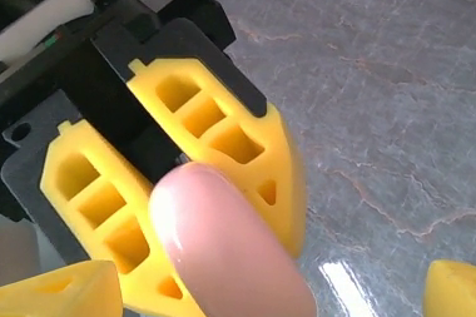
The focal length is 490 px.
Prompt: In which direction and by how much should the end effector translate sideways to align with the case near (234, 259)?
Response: 0.8 centimetres to the left

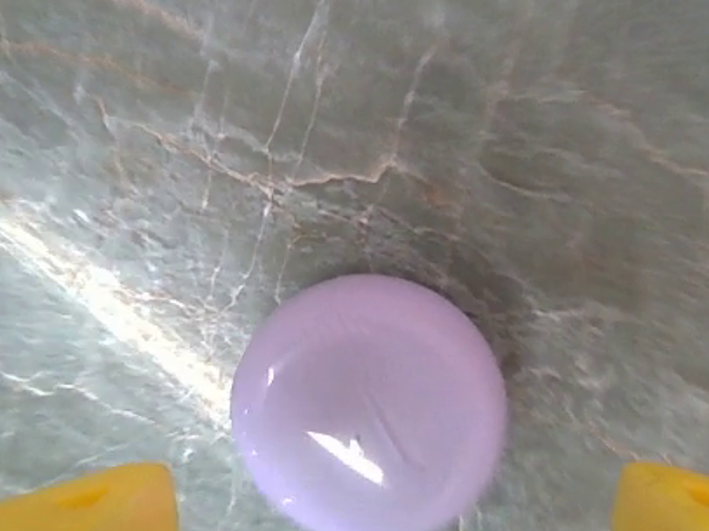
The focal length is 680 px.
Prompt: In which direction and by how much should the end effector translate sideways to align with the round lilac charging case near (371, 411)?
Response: 0.4 centimetres to the left

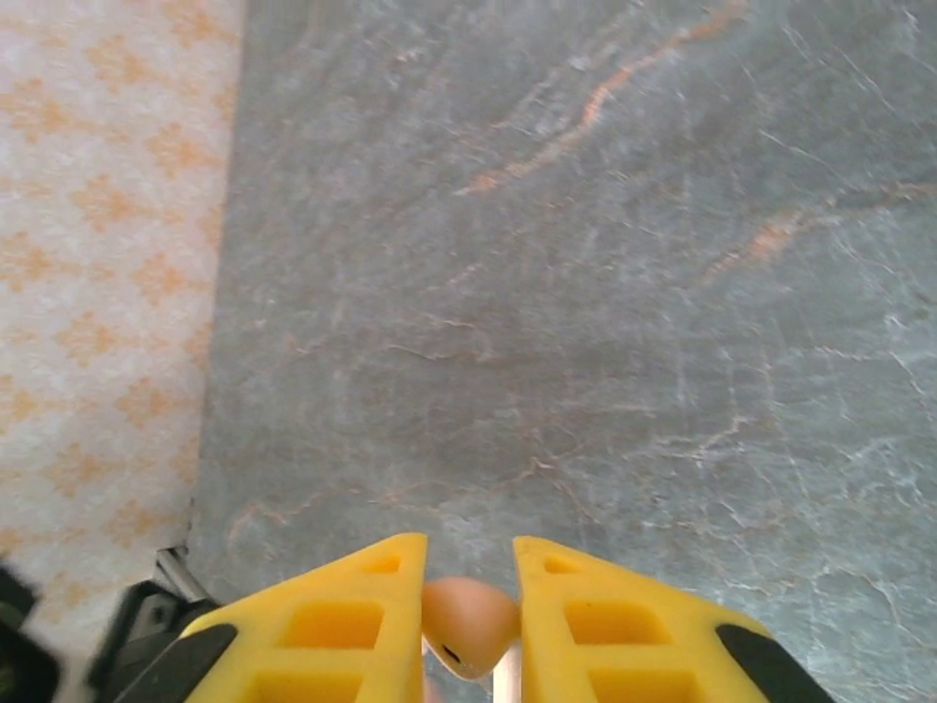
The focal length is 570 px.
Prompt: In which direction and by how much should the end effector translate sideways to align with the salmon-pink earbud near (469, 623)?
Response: 0.1 centimetres to the left

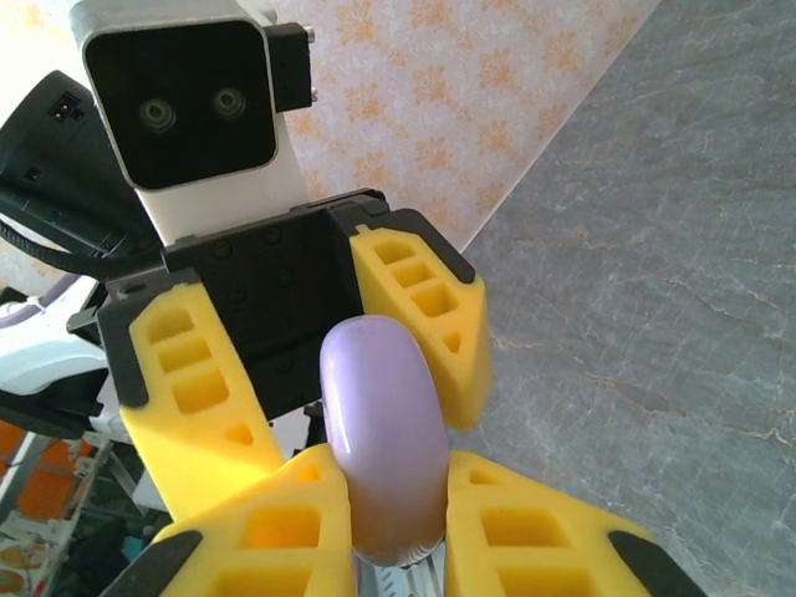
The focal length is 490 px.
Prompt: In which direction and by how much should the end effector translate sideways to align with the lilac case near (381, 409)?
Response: 0.4 centimetres to the left

